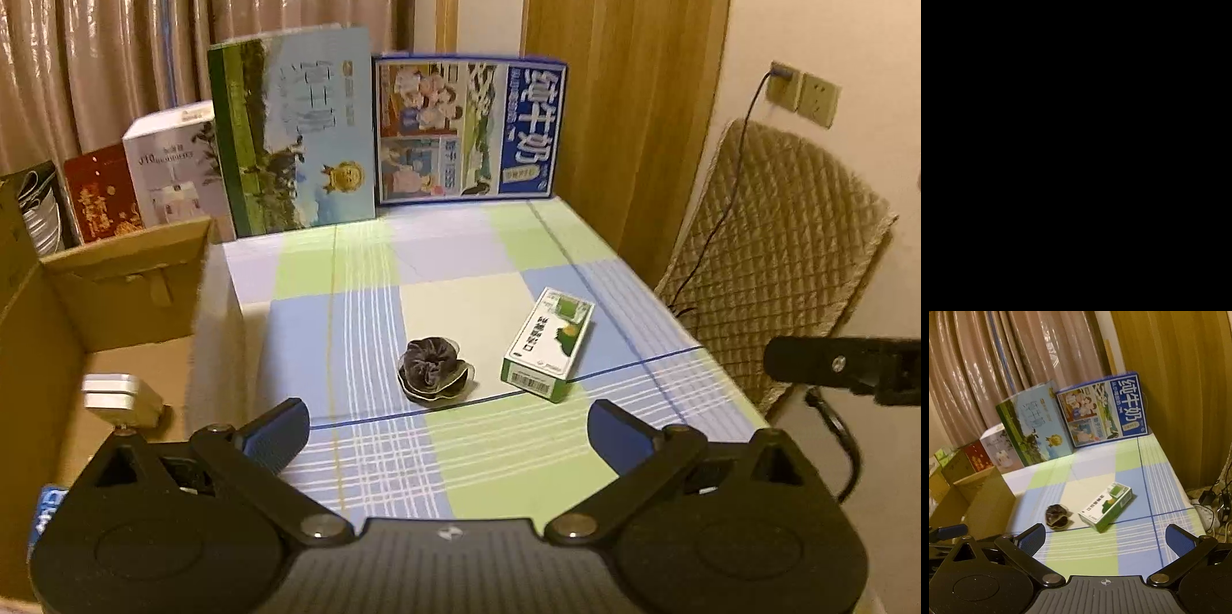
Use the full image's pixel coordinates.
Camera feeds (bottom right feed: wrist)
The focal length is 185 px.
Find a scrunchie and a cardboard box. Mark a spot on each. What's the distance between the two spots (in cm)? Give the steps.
Scrunchie: at (1058, 516), depth ≈ 38.1 cm
Cardboard box: at (985, 503), depth ≈ 37.5 cm
Offset in the image plane ≈ 18.9 cm
Depth offset = 38.1 - 37.5 = 0.6 cm
Distance = sqrt(offset in the image plane^2 + depth offset^2) = sqrt(18.9^2 + 0.6^2) = 18.9 cm
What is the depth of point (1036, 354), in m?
1.145
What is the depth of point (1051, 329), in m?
1.000
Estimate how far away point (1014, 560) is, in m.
0.065
